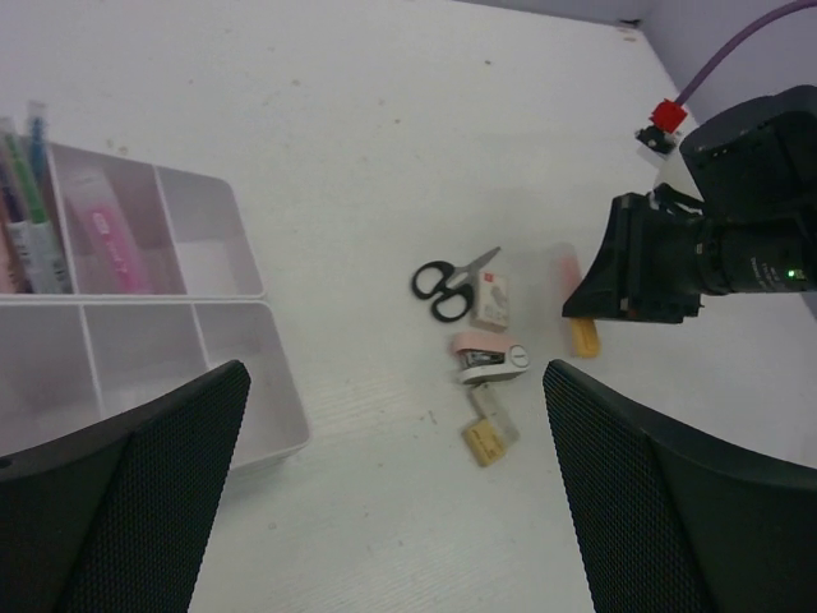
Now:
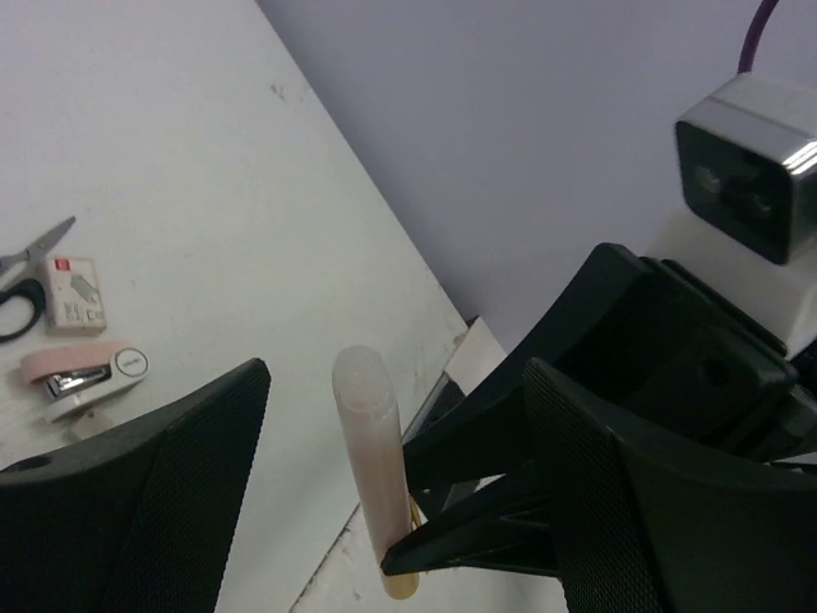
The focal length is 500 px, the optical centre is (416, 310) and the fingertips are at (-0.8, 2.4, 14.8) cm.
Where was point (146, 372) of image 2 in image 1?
[527, 366]
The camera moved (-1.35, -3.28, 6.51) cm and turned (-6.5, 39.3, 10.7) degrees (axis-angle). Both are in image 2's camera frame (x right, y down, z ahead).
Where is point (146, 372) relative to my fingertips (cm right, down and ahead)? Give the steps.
In image 1: (527, 366)
Lens distortion: small
Without the rotation = (527, 366) rotated by (6.5, -39.3, -10.7) degrees = (170, 321)
Shift in y = 321 - 372 = -51 px
Pixels from centre = 321 - 310 = 11 px
Depth = (focal length * move down - pixels from centre * move ahead) / shift = (500 * (-3.28) - 11 * 6.51) / (-51) = (-1640 - 71.61) / (-51) = -1711.61 / (-51) = 33.6 cm
Right of the camera ≈ -18.4 cm
Down from the camera ≈ 4.2 cm
Offset = (right, down, depth) - fingertips = (-18.4, 4.2, 33.6) - (-0.8, 2.4, 14.8) = (-17.6, 1.8, 18.8) cm
Is that point where the fingertips would close? no
